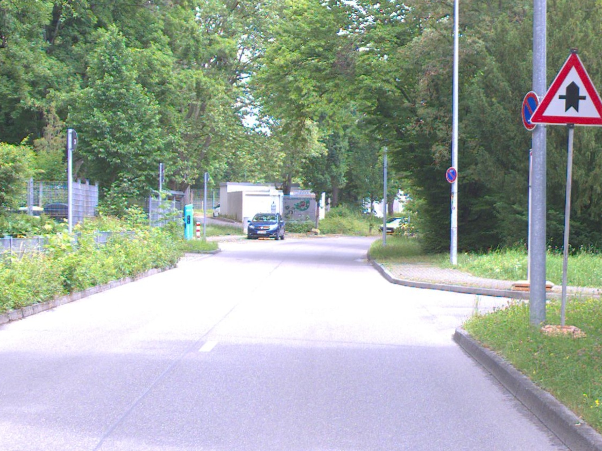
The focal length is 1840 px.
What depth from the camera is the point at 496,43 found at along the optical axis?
2214 inches

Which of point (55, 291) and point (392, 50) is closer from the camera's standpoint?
point (55, 291)

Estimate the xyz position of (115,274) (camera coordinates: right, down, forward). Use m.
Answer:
(-3.25, 0.86, 32.36)

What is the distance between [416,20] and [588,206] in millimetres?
14461

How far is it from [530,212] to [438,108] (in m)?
7.10

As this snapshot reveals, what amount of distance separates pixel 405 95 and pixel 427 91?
479cm

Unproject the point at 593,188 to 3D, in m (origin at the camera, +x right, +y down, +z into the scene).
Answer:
(8.32, -1.03, 52.28)

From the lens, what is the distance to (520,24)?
2112 inches

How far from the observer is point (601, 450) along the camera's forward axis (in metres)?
11.0

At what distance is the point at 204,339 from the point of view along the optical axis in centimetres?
2075

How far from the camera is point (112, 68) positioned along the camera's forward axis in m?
74.0

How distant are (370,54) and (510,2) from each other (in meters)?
5.19

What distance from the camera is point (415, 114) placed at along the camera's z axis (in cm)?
6440

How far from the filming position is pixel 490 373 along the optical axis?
17.4 meters

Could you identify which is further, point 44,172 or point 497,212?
point 497,212

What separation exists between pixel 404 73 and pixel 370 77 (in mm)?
2261

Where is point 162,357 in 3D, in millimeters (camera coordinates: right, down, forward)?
(-1369, 1292, 18190)

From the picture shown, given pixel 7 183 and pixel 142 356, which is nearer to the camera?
pixel 142 356

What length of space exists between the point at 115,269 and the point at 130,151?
41001 millimetres

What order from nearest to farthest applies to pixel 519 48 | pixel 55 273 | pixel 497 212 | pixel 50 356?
pixel 50 356, pixel 55 273, pixel 519 48, pixel 497 212

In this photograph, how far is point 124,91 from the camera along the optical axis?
7375cm

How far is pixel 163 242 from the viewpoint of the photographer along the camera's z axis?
41379 millimetres

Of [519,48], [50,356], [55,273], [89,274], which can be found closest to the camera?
[50,356]
